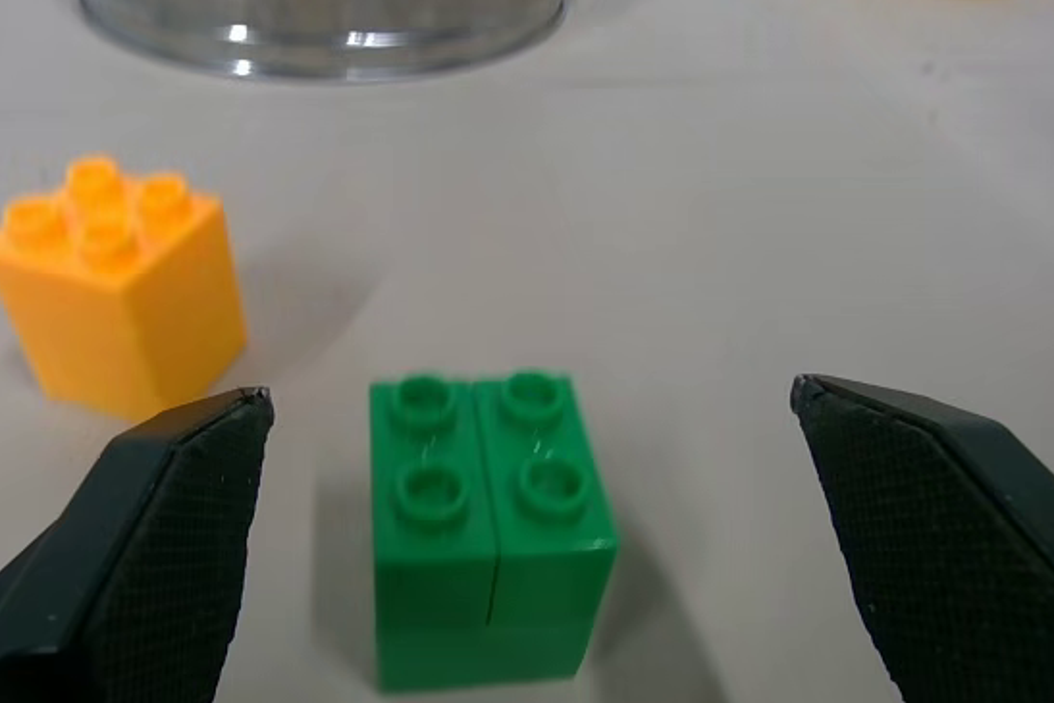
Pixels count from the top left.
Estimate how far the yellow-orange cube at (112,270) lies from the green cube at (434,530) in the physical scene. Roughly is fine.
8 centimetres

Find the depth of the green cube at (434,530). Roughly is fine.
10 centimetres

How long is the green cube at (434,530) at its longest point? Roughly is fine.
4 centimetres

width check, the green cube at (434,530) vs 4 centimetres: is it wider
no

